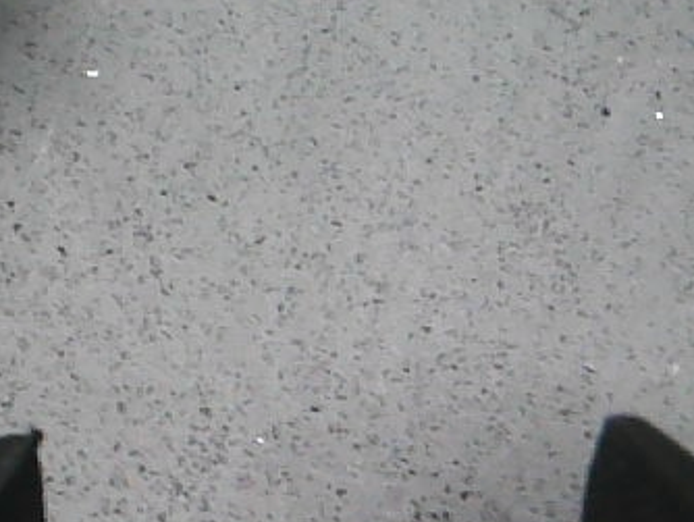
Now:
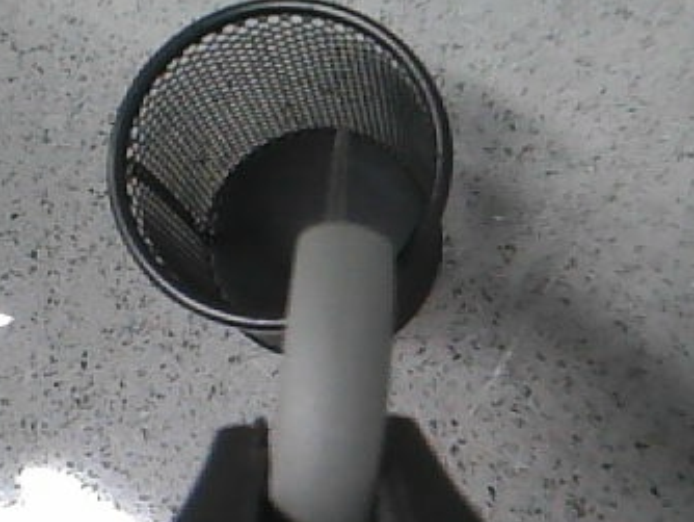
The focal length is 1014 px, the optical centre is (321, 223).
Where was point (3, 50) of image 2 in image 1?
out of view
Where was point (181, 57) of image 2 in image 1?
out of view
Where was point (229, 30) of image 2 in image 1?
out of view
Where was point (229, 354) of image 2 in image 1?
out of view
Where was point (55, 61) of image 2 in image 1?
out of view
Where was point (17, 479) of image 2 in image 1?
out of view
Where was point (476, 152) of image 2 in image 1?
out of view
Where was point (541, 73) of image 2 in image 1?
out of view
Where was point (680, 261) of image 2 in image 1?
[188, 11]
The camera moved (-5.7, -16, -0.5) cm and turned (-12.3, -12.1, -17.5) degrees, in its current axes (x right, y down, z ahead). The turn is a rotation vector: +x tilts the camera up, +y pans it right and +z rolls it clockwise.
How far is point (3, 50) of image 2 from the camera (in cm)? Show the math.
Same point in image 1: out of view, so can't triangulate
Depth: about 38.4 cm
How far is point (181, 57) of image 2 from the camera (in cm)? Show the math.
Same point in image 1: out of view, so can't triangulate
Depth: about 27.8 cm
